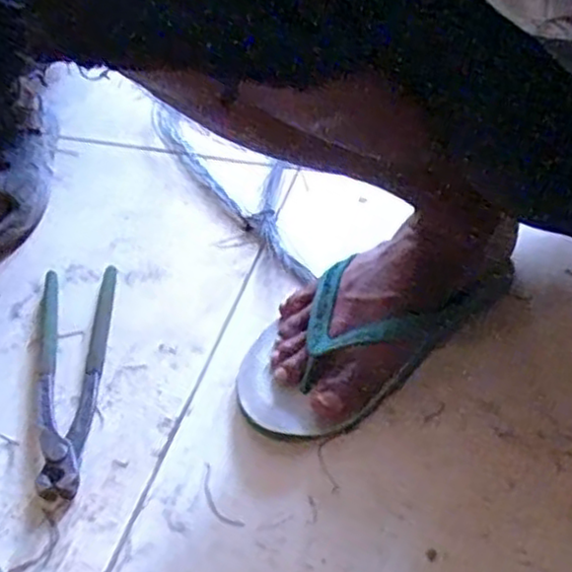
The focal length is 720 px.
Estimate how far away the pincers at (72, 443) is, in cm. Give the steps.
Edges: (103, 273), (75, 494)
Physical size ≈ 17.9 cm
Size in the image = √((103 − 75)² + (494 − 273)²) = 223 px
Depth = focal length × physical size / size in the image = 720 × 17.9 / 223 = 57.8 cm
